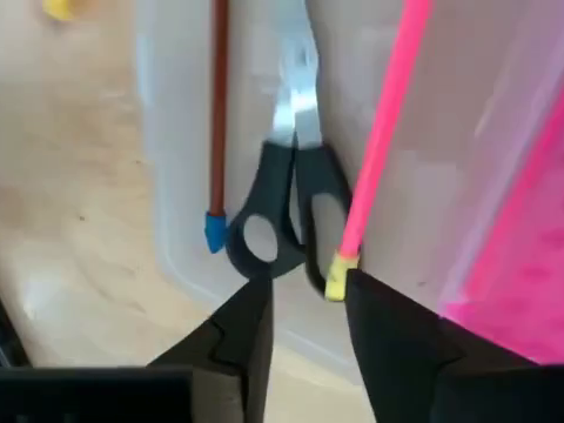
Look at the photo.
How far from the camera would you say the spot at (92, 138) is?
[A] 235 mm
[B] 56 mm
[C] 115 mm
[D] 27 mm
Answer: A
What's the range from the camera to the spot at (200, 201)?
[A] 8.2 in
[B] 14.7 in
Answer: A
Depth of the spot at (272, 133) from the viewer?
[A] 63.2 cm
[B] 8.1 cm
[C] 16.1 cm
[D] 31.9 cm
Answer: C
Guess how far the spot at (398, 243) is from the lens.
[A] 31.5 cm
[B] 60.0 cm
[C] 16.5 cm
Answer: C
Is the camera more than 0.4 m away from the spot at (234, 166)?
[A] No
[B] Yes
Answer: A
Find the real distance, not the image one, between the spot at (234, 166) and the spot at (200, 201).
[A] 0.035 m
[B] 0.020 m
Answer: A
